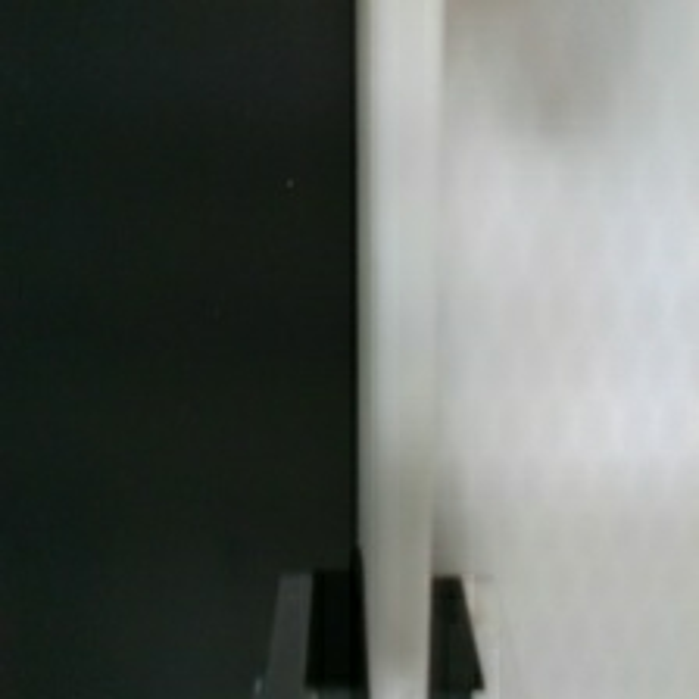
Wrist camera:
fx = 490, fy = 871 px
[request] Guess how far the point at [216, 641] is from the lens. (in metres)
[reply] 0.14 m.
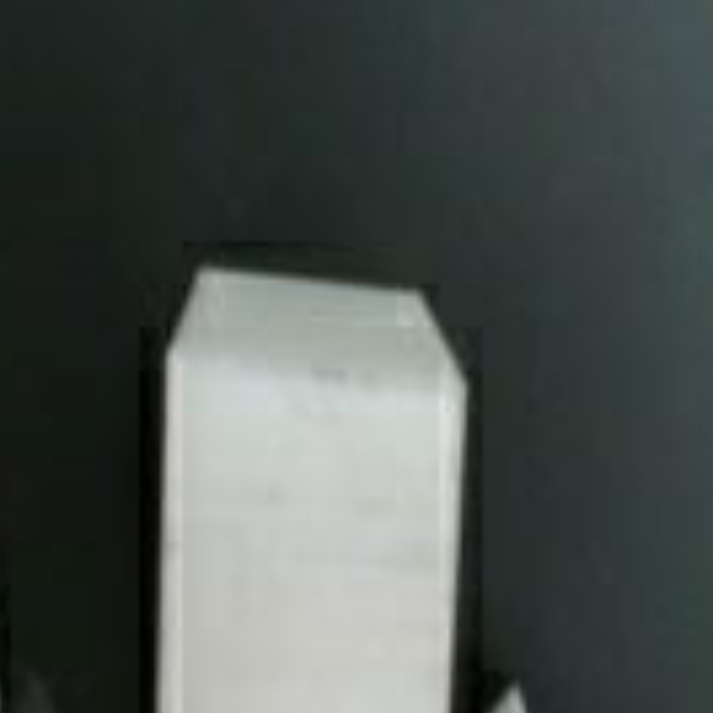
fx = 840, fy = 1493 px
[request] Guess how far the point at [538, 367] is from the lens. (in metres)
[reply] 0.12 m.
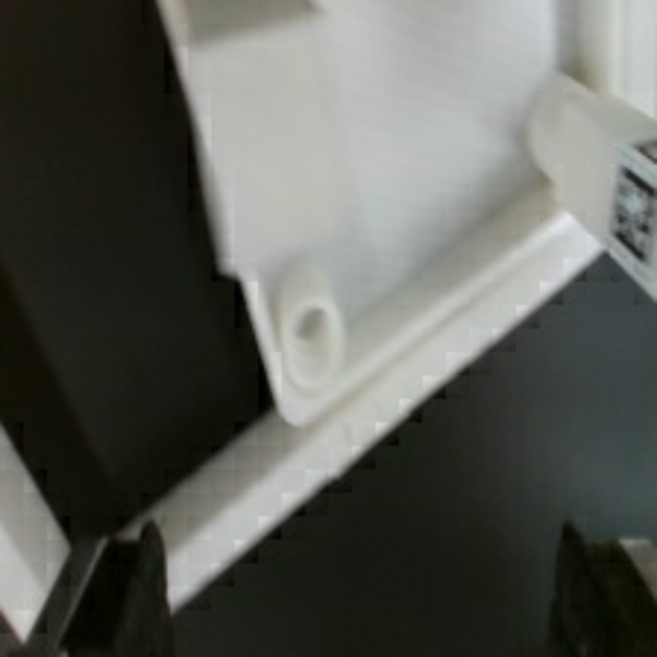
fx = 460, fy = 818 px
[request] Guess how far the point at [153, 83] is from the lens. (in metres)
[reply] 0.22 m.
